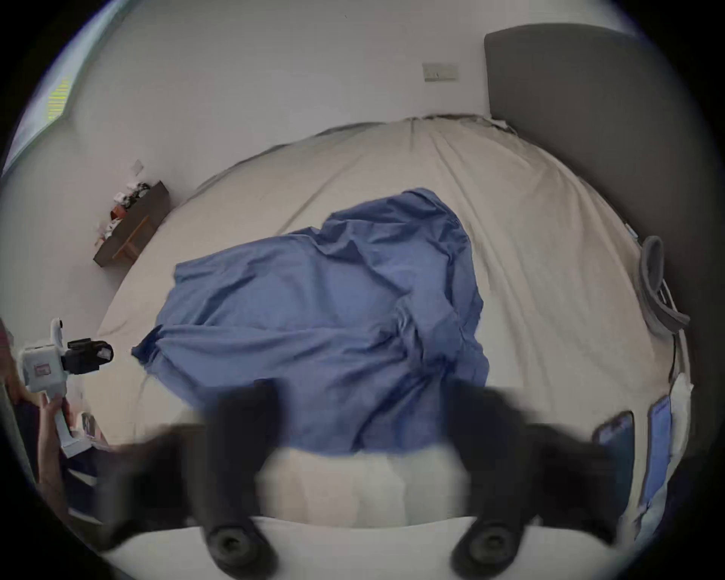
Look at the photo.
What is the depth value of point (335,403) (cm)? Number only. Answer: 20.2
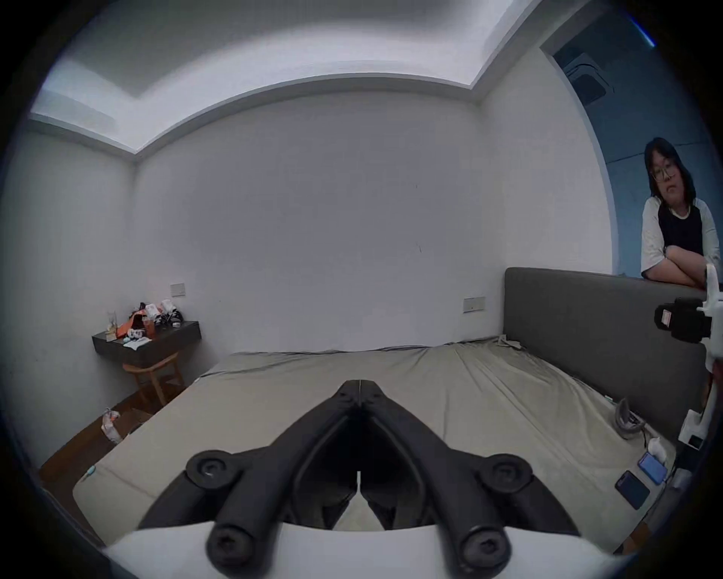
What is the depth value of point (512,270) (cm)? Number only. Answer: 119.6
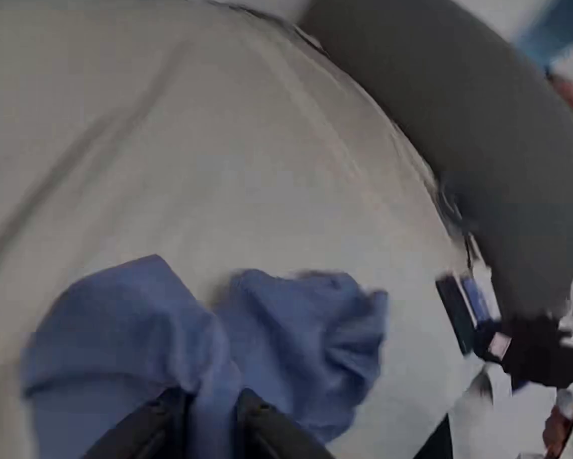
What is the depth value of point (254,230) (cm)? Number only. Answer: 32.7
